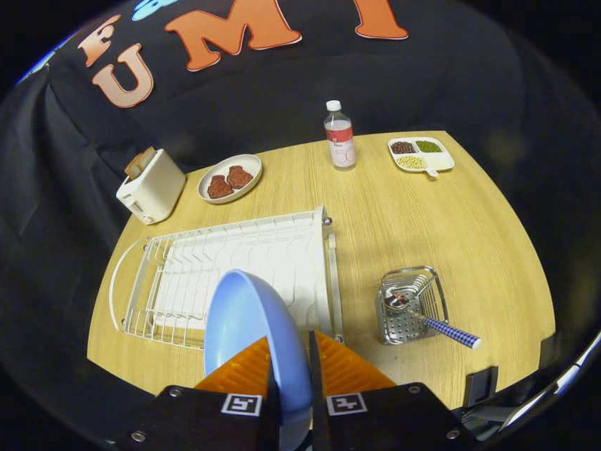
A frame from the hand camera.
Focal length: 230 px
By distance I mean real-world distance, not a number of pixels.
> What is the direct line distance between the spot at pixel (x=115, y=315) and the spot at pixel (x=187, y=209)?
Approximately 408 mm.
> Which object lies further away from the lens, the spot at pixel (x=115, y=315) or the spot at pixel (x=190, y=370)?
My answer is the spot at pixel (x=115, y=315).
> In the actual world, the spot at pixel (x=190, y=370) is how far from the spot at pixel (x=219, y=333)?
The distance is about 211 mm.
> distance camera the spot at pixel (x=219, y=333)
I'd estimate 217 mm.
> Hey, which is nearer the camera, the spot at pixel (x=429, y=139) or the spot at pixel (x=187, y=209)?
The closer one is the spot at pixel (x=429, y=139).
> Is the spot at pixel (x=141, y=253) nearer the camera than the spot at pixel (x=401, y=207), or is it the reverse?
Looks like the spot at pixel (x=401, y=207).
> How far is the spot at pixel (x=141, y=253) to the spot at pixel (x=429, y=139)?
Straight line: 873 mm.
